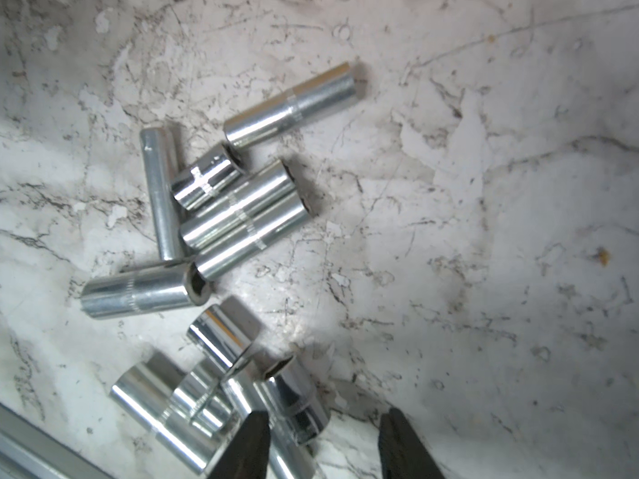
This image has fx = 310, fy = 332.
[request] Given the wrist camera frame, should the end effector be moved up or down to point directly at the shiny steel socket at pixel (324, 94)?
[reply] up
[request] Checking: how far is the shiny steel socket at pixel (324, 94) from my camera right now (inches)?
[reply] 4.1 inches
